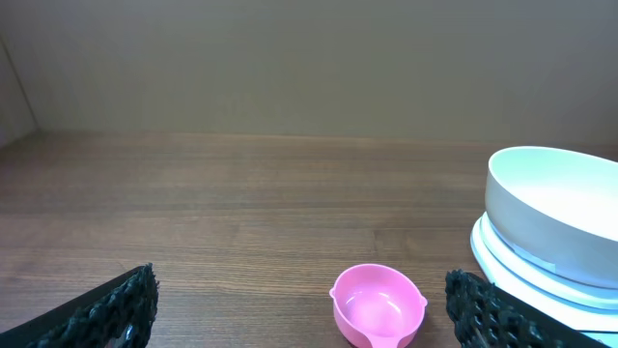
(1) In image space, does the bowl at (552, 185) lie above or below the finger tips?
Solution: Above.
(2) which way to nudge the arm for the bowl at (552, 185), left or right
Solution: Right.
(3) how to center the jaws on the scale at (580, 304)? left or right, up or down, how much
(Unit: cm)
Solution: Right 22.9 centimeters, then down 14.0 centimeters.
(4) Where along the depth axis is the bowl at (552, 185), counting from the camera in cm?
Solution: 35.4 centimeters.
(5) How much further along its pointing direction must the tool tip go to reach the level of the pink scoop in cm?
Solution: 13.3 centimeters.
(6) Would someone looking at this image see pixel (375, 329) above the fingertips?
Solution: No.
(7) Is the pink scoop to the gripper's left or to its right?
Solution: Right.
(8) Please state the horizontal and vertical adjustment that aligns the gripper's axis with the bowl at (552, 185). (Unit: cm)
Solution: Right 27.8 centimeters, then down 9.4 centimeters.
